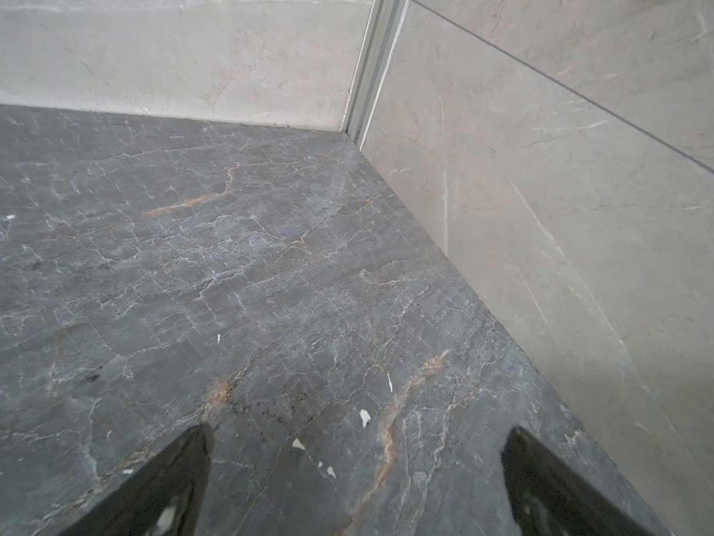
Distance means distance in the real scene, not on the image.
- est. distance point column 596, row 371 to point column 467, row 376: 16 centimeters
- extra depth of point column 587, row 149 over point column 707, row 125: 6 centimeters
- point column 707, row 125 → point column 587, row 149 length: 7 centimeters
- less depth (point column 467, row 376 vs point column 312, row 194): Point column 467, row 376
- point column 596, row 371 vs point column 356, row 338 nearer: Point column 356, row 338
- depth to point column 313, row 67: 44 centimeters
